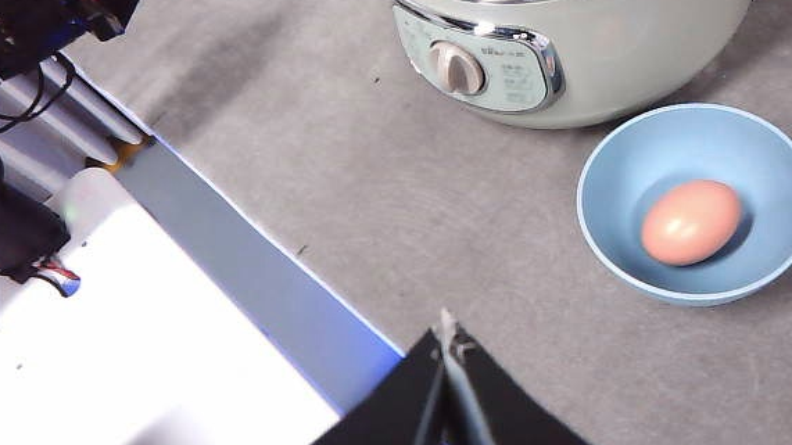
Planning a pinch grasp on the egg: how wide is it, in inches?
It measures about 2 inches.
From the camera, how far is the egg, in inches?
Its depth is about 14 inches.
